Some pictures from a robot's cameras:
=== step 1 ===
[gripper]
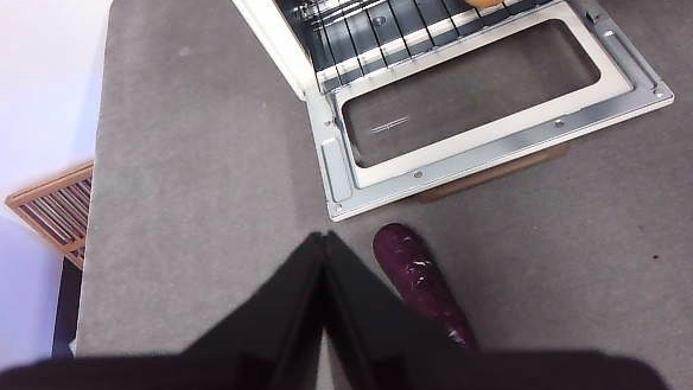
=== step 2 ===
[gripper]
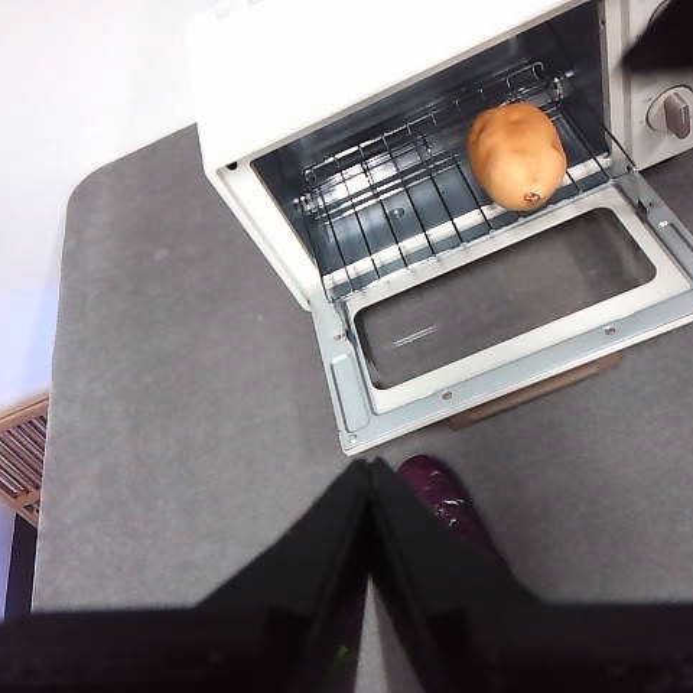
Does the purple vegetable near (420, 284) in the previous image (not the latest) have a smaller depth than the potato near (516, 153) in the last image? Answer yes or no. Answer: yes
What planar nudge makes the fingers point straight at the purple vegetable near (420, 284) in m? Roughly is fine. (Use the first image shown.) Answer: right by 0.07, then down by 0.18
